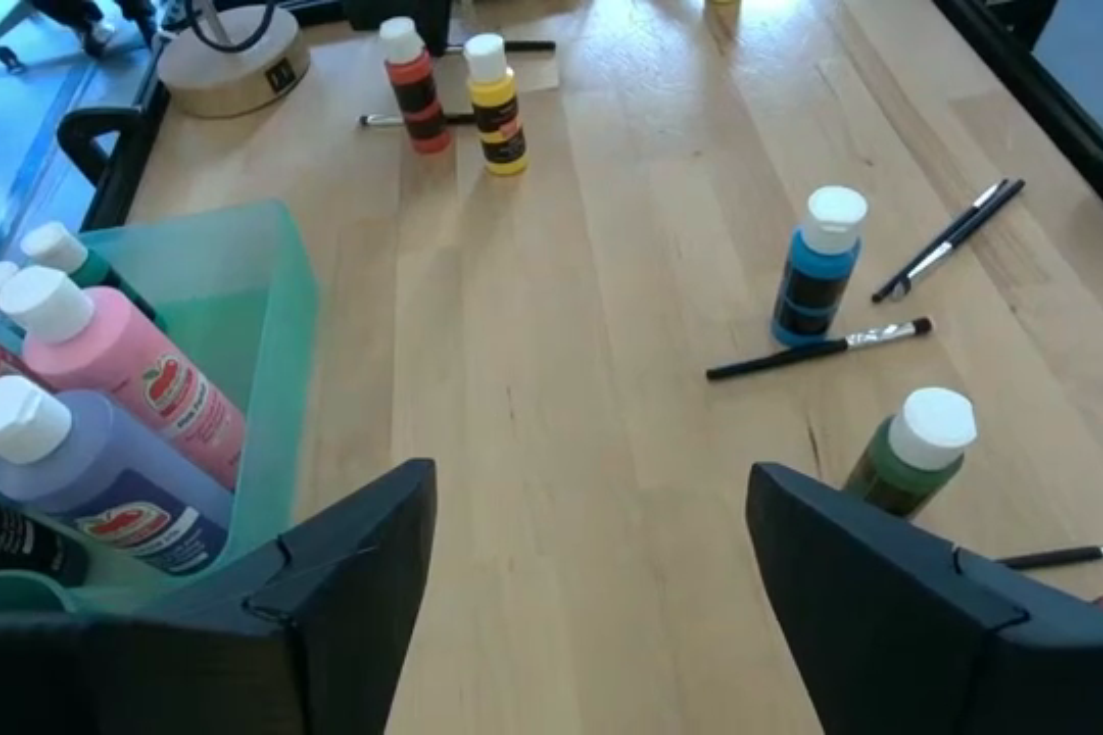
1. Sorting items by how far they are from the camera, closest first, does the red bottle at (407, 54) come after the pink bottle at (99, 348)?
yes
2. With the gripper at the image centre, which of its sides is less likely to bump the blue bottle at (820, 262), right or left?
left
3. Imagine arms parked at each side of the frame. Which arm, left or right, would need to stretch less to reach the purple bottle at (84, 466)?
left
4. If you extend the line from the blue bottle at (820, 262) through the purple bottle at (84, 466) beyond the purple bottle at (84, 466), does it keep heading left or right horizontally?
left
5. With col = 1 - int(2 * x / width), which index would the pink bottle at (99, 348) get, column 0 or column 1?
column 1
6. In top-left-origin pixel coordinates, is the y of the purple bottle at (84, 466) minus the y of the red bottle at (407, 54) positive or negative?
positive
